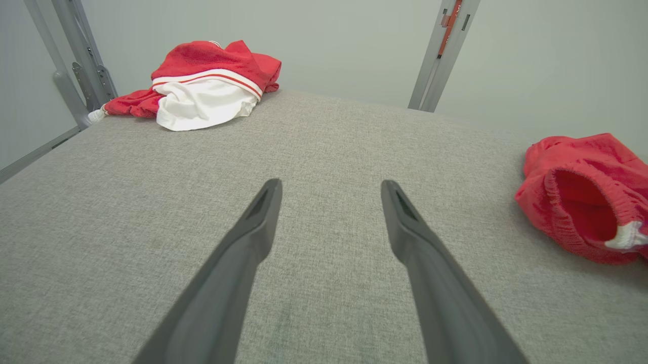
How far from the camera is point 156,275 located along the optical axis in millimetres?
164

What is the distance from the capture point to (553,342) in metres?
0.153

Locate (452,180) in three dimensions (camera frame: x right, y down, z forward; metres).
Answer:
(0.136, 0.007, 0.259)

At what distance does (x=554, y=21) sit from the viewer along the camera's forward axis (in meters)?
0.543

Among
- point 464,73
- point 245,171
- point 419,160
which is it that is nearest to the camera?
point 245,171

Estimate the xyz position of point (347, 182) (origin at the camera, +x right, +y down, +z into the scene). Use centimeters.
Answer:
(2.3, 0.8, 24.3)

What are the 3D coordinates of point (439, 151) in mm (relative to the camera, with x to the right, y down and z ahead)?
(141, -27, 301)

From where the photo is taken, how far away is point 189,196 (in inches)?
8.39

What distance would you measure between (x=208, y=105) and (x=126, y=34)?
26.50 inches

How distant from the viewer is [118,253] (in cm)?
17.2

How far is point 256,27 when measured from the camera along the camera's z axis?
0.651 metres

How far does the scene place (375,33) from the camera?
623mm

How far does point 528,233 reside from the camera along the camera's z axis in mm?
214

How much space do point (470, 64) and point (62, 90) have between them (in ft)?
3.720

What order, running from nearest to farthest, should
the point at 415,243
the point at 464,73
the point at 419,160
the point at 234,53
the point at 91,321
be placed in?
the point at 415,243 < the point at 91,321 < the point at 419,160 < the point at 234,53 < the point at 464,73

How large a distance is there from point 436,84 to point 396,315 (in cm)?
66.9

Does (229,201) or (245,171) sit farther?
(245,171)

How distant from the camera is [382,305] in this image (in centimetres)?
16.2

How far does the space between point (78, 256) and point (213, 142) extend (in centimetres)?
15.3

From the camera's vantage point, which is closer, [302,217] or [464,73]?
[302,217]

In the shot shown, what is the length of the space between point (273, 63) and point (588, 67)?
778 mm

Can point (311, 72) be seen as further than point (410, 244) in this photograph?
Yes

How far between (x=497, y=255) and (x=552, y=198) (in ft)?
0.196
